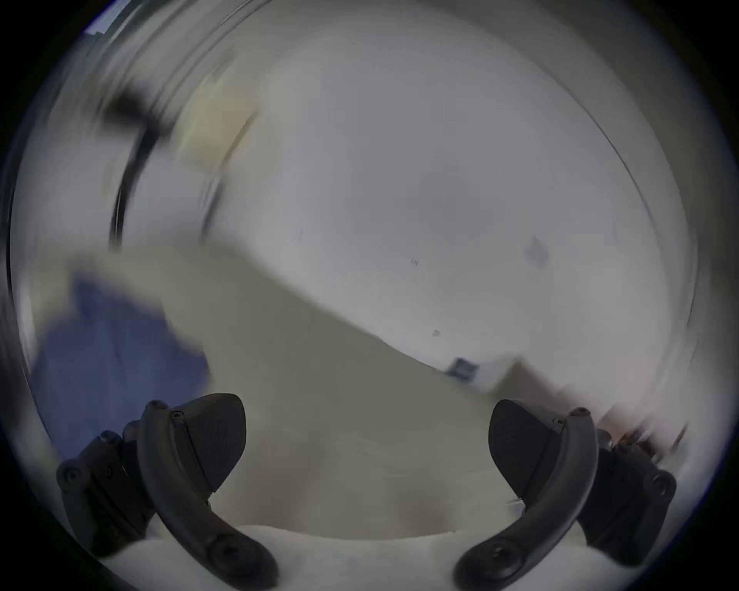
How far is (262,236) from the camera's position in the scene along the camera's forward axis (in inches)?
45.24

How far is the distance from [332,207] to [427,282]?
0.667 metres

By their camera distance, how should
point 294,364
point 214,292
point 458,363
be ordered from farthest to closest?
1. point 458,363
2. point 214,292
3. point 294,364

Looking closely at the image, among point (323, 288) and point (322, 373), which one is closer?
point (322, 373)

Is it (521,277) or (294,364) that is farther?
(521,277)

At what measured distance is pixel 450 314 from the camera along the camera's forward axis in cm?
121.3

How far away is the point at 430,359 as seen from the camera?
126.6 centimetres

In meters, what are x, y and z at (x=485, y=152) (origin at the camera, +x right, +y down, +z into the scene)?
(0.687, -0.861, 1.003)

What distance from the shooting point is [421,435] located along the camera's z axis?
568mm

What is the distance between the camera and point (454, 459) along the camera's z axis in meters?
0.492

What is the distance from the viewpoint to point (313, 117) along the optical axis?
0.982m

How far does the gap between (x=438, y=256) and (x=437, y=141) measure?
2.234 ft

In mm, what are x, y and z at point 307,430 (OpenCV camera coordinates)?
(-145, 312, 432)

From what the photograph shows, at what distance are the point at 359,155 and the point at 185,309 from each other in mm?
1100

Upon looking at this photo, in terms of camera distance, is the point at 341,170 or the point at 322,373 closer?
the point at 322,373

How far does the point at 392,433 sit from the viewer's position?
1.770 feet

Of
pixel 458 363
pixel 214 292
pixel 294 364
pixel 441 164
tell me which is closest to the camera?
pixel 294 364

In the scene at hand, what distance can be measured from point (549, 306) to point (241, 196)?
2.143 metres

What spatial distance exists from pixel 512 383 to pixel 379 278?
1.059 m

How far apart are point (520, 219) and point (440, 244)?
572 mm

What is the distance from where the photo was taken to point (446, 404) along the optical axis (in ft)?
2.664

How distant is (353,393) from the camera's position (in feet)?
2.134

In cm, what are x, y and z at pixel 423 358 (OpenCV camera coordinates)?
(32.3, 37.3, 126.4)
